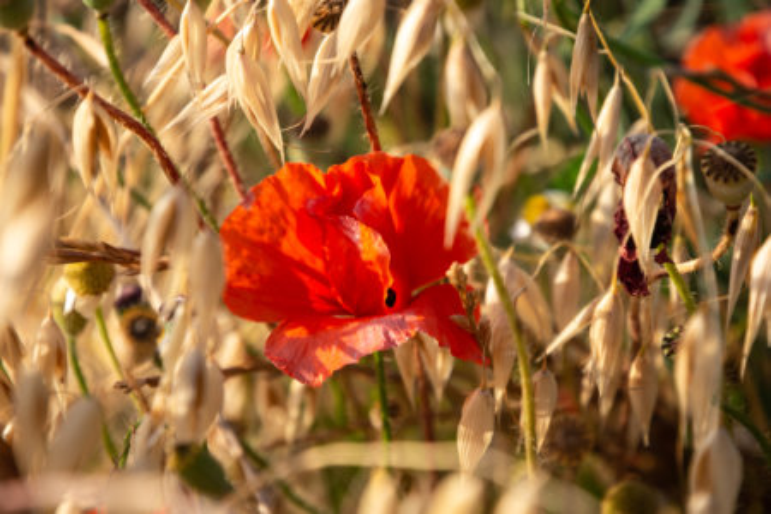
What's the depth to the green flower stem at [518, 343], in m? 0.261m
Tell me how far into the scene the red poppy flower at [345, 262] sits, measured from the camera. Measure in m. 0.305m
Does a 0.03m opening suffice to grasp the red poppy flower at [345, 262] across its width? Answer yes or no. no
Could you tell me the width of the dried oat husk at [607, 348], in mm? 6mm
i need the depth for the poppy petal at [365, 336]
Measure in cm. 28.3cm
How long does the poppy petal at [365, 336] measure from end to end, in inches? 1.5in
